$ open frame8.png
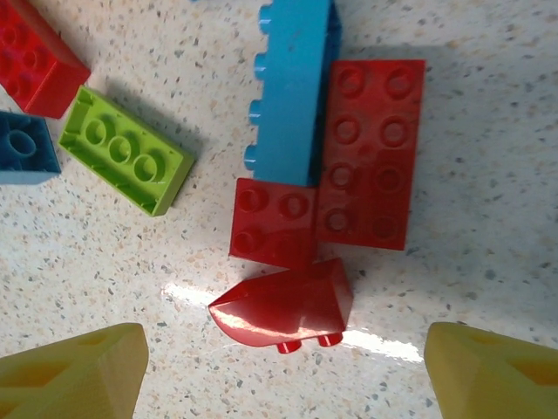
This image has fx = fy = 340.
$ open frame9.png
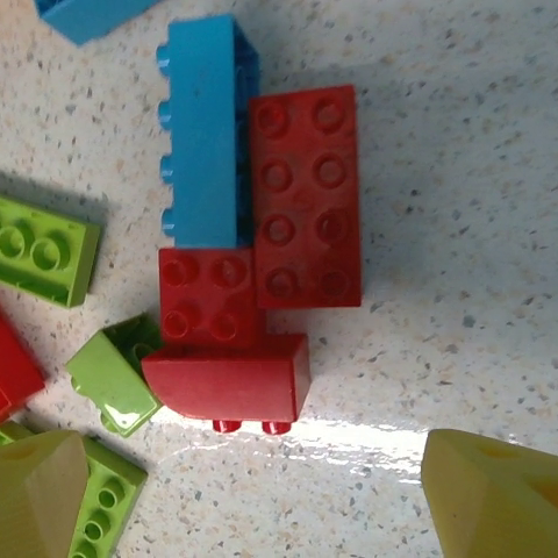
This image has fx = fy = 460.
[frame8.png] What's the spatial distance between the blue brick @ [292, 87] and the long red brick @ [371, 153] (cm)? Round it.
3 centimetres
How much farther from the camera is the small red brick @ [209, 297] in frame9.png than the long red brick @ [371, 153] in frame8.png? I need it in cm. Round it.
3 centimetres
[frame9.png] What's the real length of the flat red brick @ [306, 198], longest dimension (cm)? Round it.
6 centimetres
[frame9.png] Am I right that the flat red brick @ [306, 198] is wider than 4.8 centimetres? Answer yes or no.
no
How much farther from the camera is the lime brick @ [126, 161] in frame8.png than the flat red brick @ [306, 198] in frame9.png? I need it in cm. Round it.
2 centimetres
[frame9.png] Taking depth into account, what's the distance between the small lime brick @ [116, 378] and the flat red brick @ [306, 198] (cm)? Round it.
8 centimetres
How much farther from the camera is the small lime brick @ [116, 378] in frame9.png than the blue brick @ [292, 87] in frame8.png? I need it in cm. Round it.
3 centimetres
